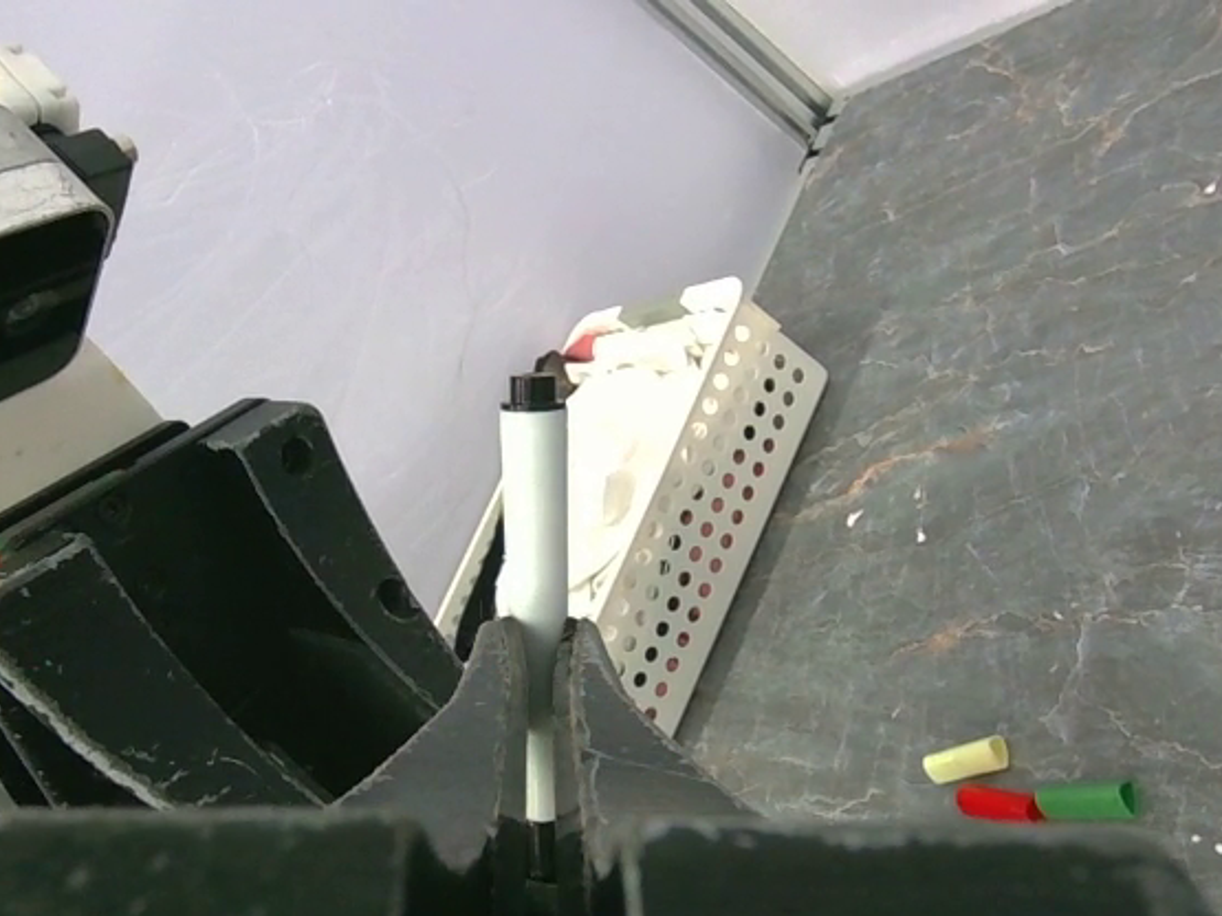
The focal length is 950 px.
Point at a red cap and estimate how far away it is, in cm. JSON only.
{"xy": [985, 802], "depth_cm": 35.0}
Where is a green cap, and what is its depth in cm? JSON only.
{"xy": [1084, 802], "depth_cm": 31.9}
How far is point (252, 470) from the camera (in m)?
0.168
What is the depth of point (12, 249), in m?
0.134
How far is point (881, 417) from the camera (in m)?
0.504
